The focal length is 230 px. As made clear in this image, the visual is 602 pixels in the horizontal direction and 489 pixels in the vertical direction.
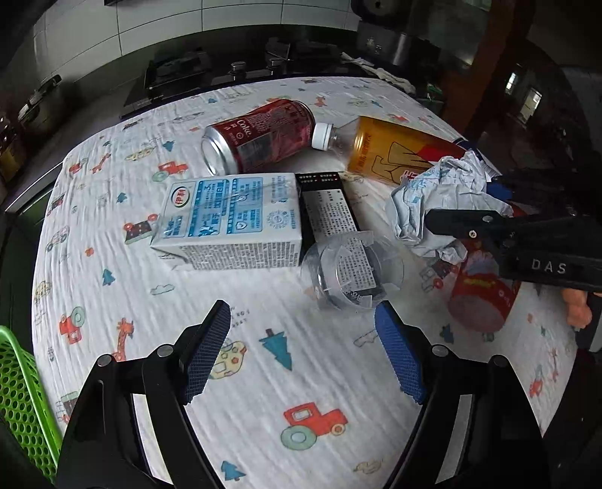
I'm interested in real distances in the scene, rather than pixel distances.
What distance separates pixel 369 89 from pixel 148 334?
583mm

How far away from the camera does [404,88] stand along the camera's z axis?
1.863ft

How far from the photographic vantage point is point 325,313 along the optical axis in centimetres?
16.4

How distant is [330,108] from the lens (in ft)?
1.122

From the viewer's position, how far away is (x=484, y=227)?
10.0 cm

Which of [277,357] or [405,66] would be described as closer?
[277,357]

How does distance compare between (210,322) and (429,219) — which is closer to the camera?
(210,322)

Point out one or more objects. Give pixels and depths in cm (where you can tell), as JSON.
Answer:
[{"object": "black box", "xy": [327, 211], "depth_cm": 19.1}, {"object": "blue-white milk carton", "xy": [230, 218], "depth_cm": 15.1}, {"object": "red cola can", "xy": [260, 135], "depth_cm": 18.4}, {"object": "green basket", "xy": [19, 399]}, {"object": "clear plastic cup", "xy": [350, 275]}, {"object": "white cloth", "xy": [263, 395], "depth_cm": 12.8}]

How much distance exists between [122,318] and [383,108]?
0.498 m

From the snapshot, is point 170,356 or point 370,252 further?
point 370,252

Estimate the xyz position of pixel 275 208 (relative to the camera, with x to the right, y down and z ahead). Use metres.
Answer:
(-0.019, -0.024, 0.157)

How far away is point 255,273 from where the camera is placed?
17.6 centimetres

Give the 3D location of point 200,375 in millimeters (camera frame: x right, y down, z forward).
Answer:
(-39, 50, 71)

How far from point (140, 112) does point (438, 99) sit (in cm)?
97.6

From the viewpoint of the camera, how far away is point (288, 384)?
134 millimetres

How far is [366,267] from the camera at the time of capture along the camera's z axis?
0.164 meters

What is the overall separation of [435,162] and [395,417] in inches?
8.87

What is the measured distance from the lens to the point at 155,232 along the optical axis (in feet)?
0.460
